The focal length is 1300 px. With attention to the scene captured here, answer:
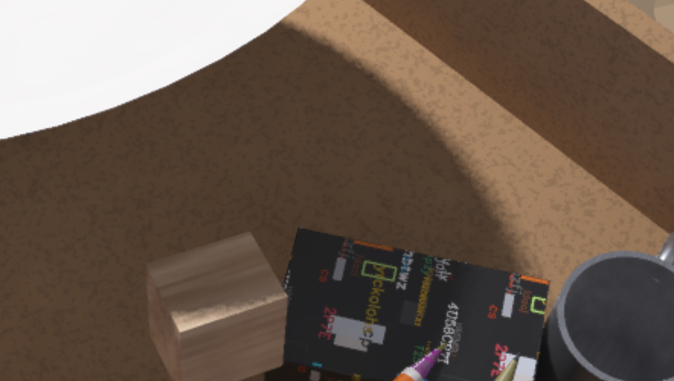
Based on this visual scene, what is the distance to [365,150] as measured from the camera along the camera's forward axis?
0.720 metres

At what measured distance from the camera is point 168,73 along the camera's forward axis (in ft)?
1.714

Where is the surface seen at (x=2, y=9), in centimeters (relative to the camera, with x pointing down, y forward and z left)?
(-9.4, 66.6, 17.3)

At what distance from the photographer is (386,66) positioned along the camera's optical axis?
0.749m

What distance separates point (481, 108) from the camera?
29.05 inches

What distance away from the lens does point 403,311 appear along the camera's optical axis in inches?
23.32

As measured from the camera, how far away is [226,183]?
2.313 ft

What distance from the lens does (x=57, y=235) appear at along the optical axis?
0.684 meters

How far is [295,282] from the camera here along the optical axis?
597 millimetres

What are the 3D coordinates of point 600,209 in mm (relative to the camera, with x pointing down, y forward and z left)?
(10, 709, -141)
